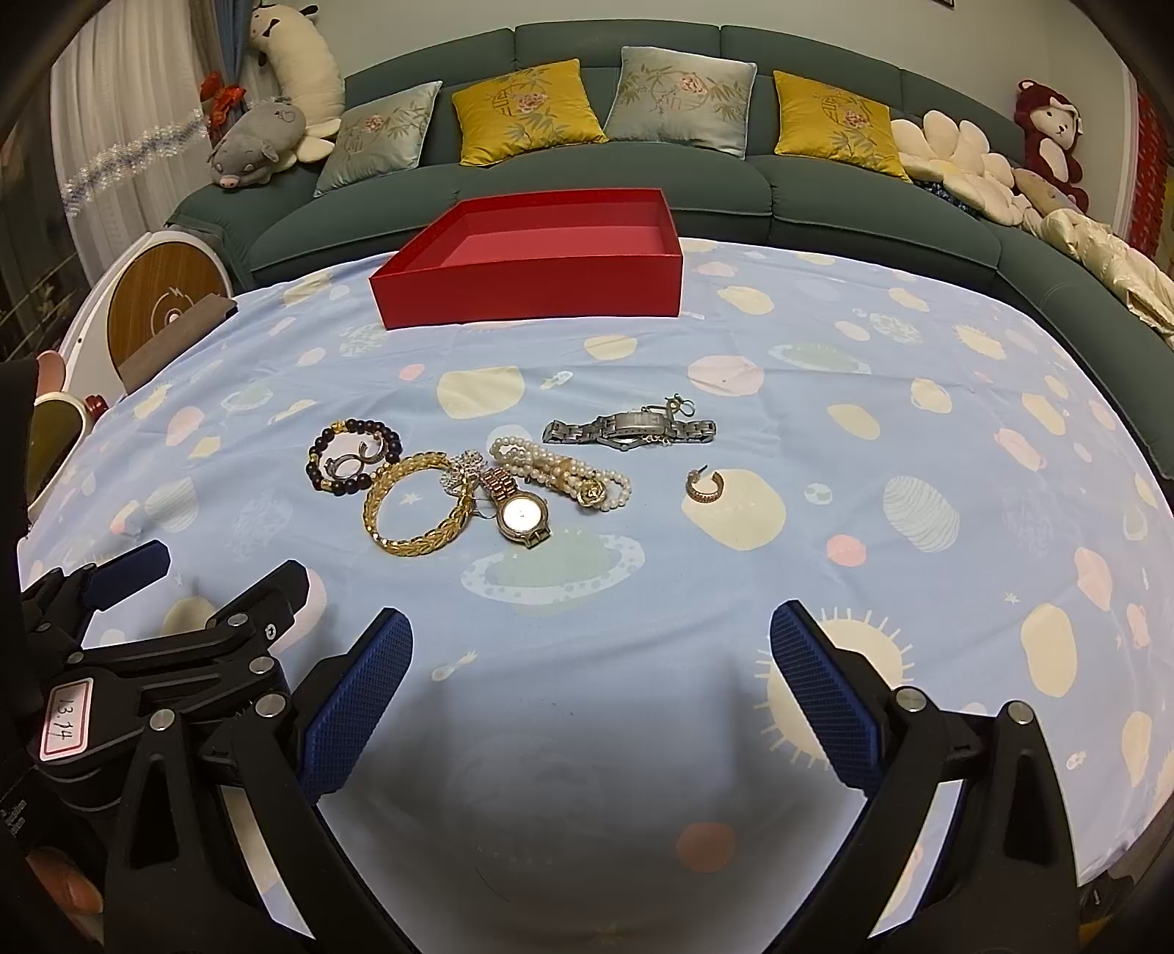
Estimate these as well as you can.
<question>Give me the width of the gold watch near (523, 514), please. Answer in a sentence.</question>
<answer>The estimated width of the gold watch near (523, 514) is 20 mm.</answer>
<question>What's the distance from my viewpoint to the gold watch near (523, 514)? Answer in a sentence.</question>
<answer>Measured from the camera, the gold watch near (523, 514) is 191 mm away.</answer>
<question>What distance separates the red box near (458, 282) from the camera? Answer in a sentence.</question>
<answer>The red box near (458, 282) sits 298 mm from the camera.</answer>
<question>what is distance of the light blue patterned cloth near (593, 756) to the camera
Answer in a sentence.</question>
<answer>As far as I can tell, the light blue patterned cloth near (593, 756) is 127 mm from the camera.</answer>
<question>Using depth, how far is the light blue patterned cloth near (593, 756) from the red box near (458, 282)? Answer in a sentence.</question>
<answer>Measured in 3D, the distance from the light blue patterned cloth near (593, 756) to the red box near (458, 282) is 303 mm.</answer>
